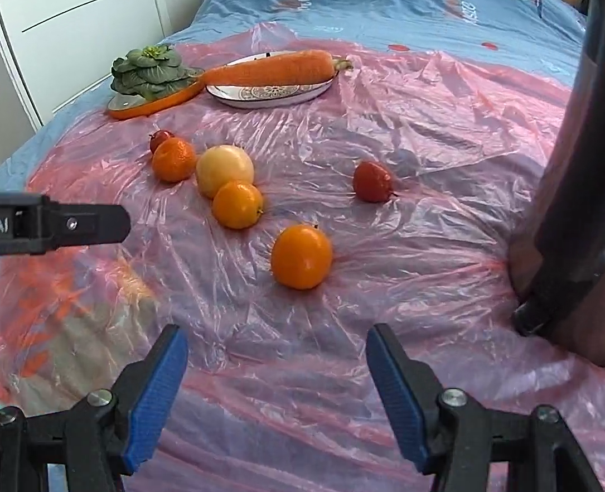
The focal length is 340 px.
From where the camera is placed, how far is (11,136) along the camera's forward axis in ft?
2.764

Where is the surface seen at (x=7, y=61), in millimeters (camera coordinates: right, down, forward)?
(-833, -533, 595)

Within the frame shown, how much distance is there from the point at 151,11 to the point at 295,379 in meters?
1.489

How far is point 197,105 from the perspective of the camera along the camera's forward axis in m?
0.422

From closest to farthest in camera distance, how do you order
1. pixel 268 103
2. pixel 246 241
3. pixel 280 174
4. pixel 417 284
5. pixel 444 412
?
pixel 444 412 → pixel 417 284 → pixel 246 241 → pixel 280 174 → pixel 268 103

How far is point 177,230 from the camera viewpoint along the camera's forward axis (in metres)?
0.263

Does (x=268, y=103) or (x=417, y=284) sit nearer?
(x=417, y=284)

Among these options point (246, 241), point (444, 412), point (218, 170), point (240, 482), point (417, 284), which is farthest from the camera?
point (218, 170)

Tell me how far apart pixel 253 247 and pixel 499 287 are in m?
0.177

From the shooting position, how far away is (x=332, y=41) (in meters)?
0.505

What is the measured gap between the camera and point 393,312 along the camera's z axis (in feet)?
0.650

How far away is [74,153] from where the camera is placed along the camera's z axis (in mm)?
360

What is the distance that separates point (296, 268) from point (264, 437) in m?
0.102

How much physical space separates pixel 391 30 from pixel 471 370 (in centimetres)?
73.4

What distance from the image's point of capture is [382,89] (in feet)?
1.295

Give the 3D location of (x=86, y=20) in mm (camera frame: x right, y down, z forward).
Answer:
(-724, -777, 813)

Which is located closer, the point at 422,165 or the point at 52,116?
the point at 422,165

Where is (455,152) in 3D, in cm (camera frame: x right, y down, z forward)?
(14.1, -8.4, 28.3)

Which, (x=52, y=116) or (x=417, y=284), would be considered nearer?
(x=417, y=284)

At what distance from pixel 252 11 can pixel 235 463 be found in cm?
119.8

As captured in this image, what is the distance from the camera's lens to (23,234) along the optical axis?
0.080 m

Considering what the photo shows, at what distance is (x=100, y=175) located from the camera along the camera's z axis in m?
0.310

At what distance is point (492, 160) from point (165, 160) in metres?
0.303
